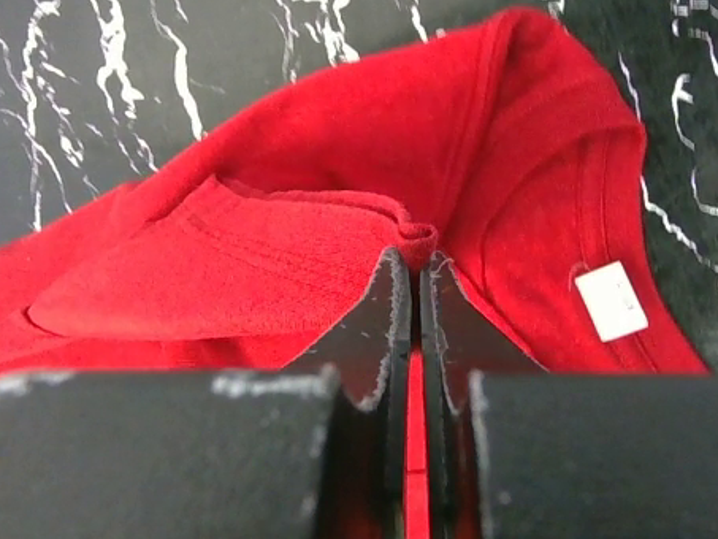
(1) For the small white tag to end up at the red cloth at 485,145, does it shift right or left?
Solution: Left.
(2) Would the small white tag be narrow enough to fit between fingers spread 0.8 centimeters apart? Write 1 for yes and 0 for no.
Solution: 0
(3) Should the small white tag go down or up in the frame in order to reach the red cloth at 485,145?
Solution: Up.
